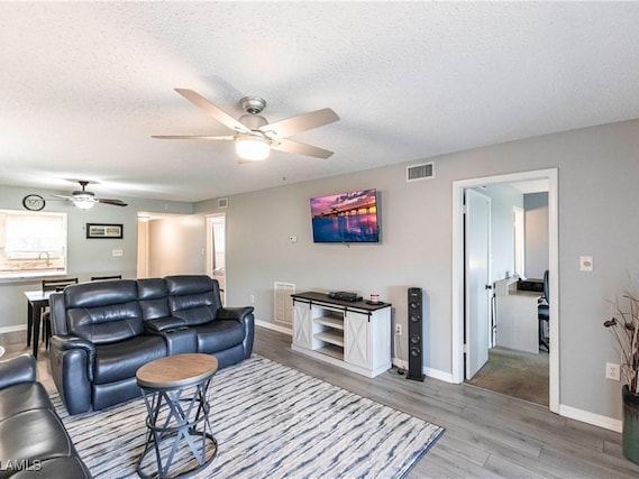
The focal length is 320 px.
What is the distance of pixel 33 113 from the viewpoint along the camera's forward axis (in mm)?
2385

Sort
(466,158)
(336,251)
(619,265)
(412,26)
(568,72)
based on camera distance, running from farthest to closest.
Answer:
(336,251) > (466,158) > (619,265) > (568,72) > (412,26)

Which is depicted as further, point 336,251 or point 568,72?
point 336,251

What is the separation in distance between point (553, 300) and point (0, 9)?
3928 mm

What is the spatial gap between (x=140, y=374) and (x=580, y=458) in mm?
3025

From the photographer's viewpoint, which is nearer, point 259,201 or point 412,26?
point 412,26

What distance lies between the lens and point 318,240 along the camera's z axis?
15.1 ft

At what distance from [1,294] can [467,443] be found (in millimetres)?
7025

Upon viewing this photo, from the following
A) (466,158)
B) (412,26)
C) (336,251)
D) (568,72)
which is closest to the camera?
(412,26)

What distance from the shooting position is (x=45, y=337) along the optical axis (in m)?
4.50

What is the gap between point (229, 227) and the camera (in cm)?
637

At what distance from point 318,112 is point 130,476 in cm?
248

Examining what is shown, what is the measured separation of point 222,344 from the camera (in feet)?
11.9

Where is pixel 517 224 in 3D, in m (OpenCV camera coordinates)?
(3.65, -0.27, 5.81)

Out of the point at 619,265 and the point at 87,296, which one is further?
the point at 87,296

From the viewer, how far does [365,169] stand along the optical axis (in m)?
4.13

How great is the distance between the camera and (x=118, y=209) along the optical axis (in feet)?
21.1

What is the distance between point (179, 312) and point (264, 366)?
124 cm

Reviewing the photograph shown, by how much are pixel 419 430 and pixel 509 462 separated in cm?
61

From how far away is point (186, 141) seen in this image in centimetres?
306

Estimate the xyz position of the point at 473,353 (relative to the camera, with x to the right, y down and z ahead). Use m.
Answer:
(1.72, 1.28, 3.53)

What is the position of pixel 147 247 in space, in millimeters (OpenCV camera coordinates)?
(-4864, 221, 9080)

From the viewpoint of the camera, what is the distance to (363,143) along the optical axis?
307cm
